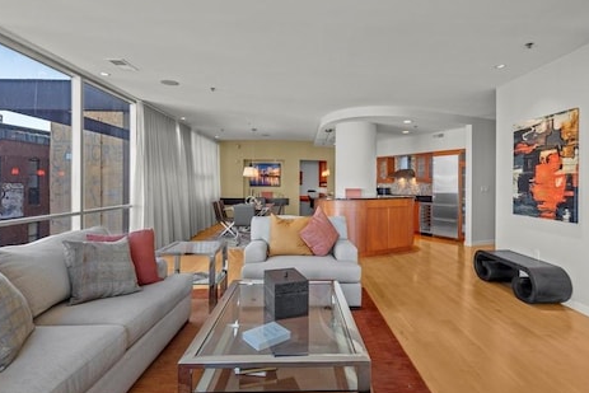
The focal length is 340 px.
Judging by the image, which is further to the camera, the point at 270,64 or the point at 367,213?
the point at 367,213

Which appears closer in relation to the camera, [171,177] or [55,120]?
[55,120]

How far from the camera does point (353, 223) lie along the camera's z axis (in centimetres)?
592

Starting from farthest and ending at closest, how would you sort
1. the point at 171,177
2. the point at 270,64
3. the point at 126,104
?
the point at 171,177 > the point at 126,104 > the point at 270,64

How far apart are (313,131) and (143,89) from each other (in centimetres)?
481

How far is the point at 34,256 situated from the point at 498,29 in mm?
4029

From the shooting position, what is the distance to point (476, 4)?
2550mm

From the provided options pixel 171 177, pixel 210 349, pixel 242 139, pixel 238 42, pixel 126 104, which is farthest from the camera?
pixel 242 139

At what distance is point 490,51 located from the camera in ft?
11.4

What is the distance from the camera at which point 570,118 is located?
3445 millimetres

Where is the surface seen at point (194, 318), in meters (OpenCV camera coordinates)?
(-0.93, 1.14, 3.22)

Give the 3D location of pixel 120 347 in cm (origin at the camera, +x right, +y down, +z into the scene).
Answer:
(-96, 83, 192)

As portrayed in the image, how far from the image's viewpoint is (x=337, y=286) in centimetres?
270

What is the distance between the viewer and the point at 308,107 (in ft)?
20.4

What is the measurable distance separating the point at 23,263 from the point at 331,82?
388cm

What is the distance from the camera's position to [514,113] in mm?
4371

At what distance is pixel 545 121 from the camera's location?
379 centimetres

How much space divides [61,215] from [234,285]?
269cm

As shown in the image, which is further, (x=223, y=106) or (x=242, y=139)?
(x=242, y=139)

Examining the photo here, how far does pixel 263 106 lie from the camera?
6.15 m

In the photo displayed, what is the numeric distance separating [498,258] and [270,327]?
332 centimetres

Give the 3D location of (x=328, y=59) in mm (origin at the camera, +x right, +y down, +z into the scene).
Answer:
(390, -1542, 3779)

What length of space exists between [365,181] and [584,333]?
4.49 meters
